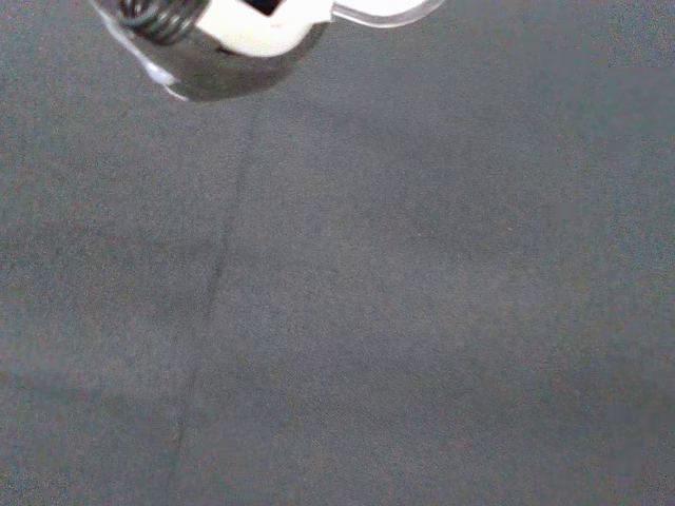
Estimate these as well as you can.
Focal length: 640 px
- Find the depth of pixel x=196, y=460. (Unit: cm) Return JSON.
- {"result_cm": 21.2}
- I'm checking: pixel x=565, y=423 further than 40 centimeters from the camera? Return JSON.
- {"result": false}
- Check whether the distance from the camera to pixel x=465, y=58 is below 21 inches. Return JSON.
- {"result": true}
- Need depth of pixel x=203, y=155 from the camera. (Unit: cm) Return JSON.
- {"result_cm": 28.1}
